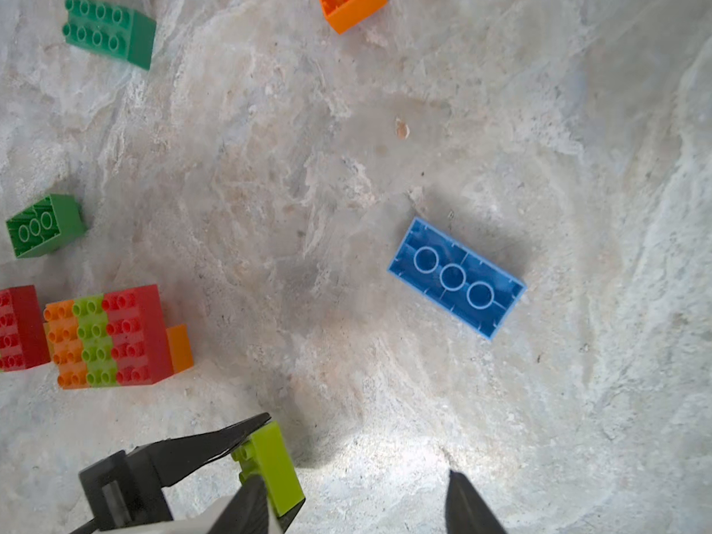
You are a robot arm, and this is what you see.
The photo shows the dark green brick at (109, 29), relative to the blue plastic brick at (458, 277), on the left.
toward the blue plastic brick at (458, 277), the camera-relative depth direction for the lighter green brick at (44, 225): closer
If the robot picked up the blue plastic brick at (458, 277), it would carry it to the lighter green brick at (44, 225) by moving it to the left in the frame.
Along the image's vertical axis, the lighter green brick at (44, 225) is displaced from the dark green brick at (109, 29) in this direction: down.
